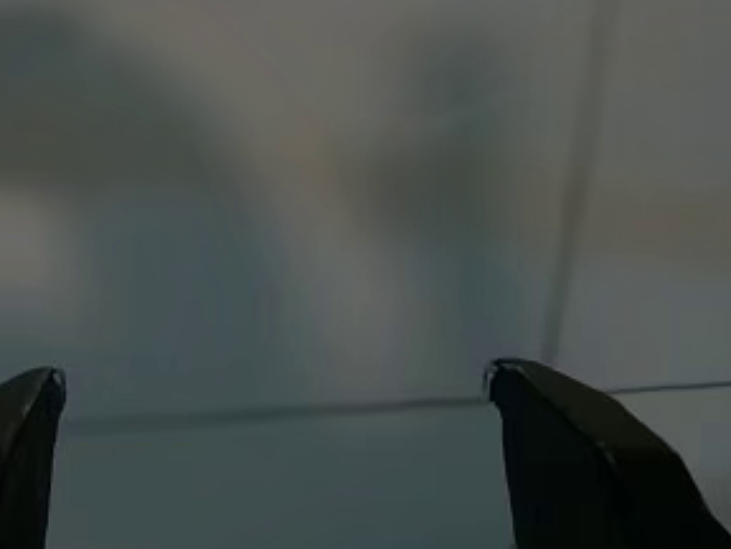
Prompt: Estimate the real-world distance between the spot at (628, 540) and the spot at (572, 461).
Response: About 0.5 in.

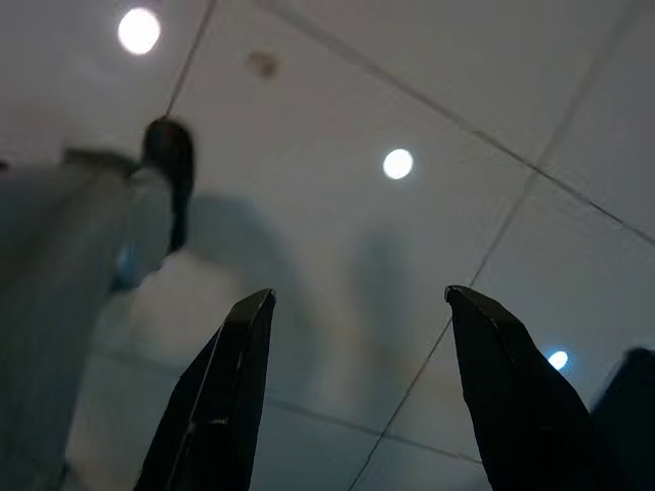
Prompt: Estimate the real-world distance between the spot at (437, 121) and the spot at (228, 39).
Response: About 13.5 in.

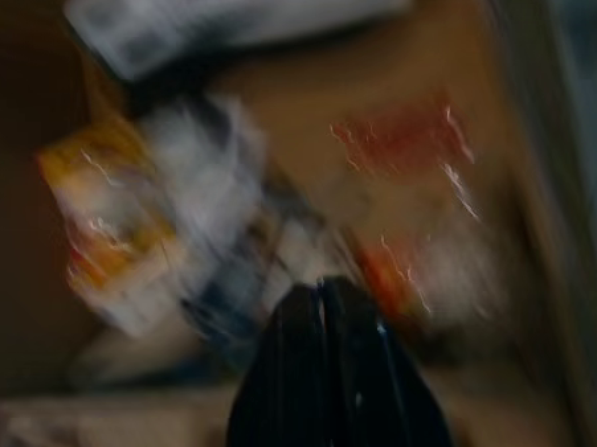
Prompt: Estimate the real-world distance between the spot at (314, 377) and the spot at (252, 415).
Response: About 0.4 in.

